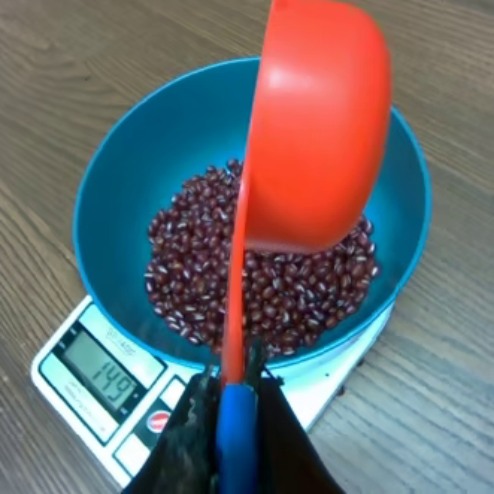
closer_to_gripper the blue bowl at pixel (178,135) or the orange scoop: the orange scoop
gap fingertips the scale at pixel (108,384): 21.7 centimeters
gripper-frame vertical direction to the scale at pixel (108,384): down
